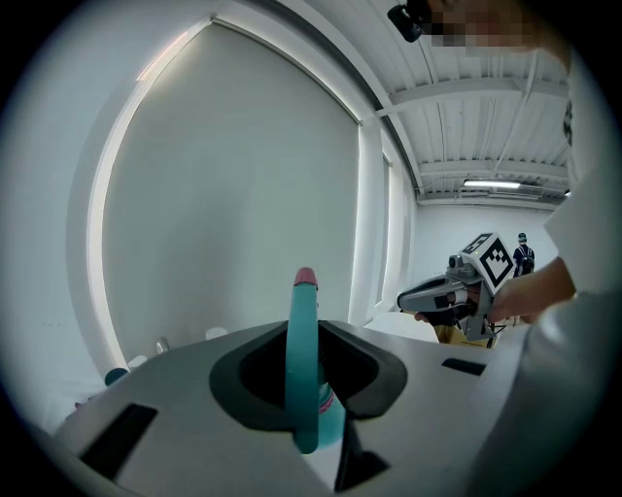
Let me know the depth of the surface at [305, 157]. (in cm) Approx. 75.1 centimetres
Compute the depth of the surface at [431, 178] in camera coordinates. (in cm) Approx. 241.3 centimetres
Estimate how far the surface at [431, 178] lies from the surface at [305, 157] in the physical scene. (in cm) Approx. 325.4 centimetres
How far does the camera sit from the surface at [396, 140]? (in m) Approx. 1.584 metres
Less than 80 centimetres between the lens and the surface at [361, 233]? Nope
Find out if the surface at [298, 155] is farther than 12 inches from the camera Yep
